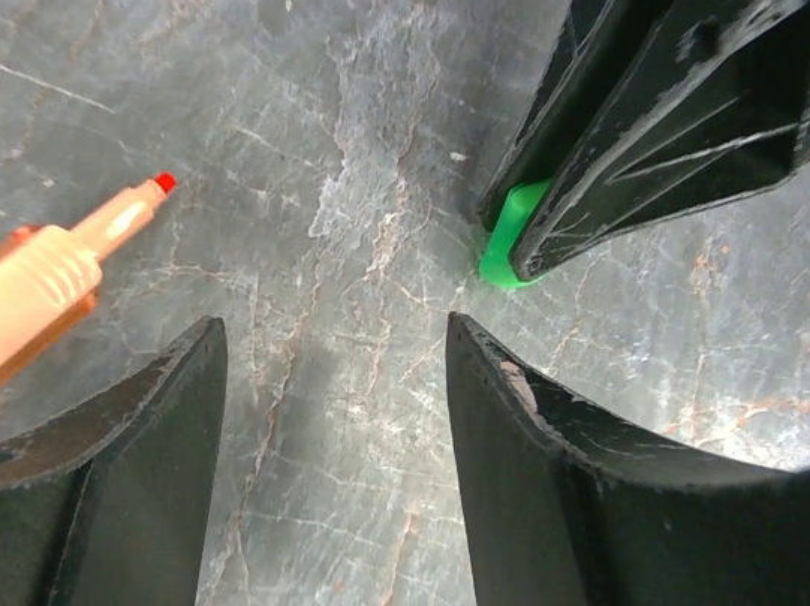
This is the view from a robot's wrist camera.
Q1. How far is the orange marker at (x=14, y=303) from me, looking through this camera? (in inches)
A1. 6.0 inches from the camera.

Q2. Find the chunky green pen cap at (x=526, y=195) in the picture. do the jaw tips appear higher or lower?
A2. In the picture, the jaw tips appear lower than the chunky green pen cap at (x=526, y=195).

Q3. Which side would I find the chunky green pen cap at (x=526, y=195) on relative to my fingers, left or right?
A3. right

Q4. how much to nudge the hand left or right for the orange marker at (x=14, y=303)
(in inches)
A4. About 3.0 inches to the left, I think.

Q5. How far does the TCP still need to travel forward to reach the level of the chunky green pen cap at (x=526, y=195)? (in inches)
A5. About 2.1 inches, forward only.

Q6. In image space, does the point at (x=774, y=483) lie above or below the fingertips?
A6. The point at (x=774, y=483) appears below the fingertips in the shot.

